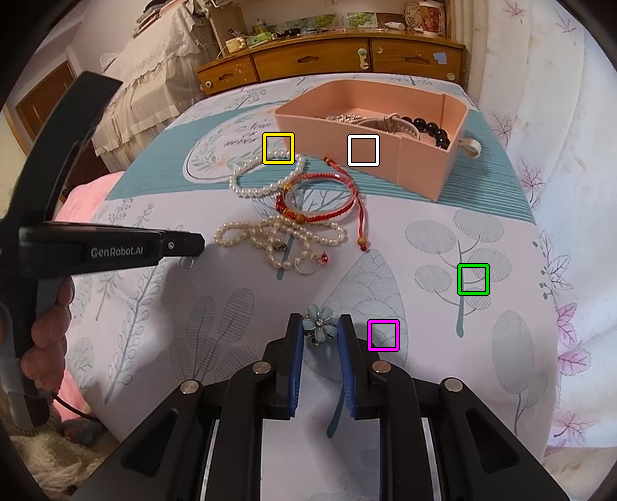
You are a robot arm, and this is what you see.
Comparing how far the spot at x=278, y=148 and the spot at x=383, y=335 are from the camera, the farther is the spot at x=278, y=148.
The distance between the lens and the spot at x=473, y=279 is 132 mm.
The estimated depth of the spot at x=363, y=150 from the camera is 178 mm.
